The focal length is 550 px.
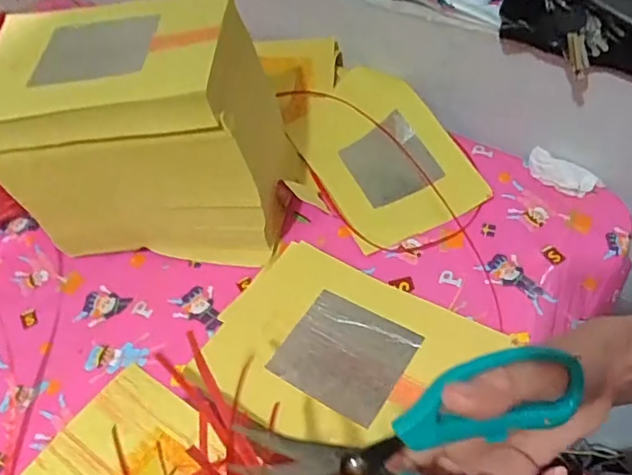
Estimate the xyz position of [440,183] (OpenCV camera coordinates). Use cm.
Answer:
(13.6, -5.8, 59.6)

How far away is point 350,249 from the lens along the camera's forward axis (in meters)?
0.576

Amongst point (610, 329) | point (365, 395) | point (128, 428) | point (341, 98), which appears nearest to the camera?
point (610, 329)

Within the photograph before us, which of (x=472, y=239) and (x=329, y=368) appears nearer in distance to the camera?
(x=329, y=368)

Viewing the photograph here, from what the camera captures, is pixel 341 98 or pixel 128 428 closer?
pixel 128 428

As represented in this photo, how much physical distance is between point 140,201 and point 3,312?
20.2 cm

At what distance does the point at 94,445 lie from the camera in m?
0.383

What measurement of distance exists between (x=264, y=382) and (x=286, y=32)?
0.512 meters

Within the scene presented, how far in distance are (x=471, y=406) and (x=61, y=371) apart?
46.1cm

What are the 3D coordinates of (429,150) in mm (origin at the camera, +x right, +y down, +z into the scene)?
(130, -98, 625)

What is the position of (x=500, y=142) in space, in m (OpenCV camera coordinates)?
(0.209, -0.107, 0.618)

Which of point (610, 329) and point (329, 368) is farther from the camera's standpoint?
point (329, 368)

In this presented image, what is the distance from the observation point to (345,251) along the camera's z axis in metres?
0.577

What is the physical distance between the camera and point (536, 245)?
542 mm

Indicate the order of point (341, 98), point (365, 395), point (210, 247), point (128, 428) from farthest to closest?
point (341, 98) → point (210, 247) → point (365, 395) → point (128, 428)

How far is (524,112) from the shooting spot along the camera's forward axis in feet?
1.852

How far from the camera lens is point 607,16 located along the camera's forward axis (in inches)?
18.87

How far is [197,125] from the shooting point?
480 mm

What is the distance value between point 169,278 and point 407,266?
25.0cm

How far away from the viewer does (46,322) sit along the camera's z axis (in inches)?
23.14

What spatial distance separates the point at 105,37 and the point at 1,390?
1.212ft

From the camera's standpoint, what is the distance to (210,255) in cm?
59.6

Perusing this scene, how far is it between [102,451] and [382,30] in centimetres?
49.8
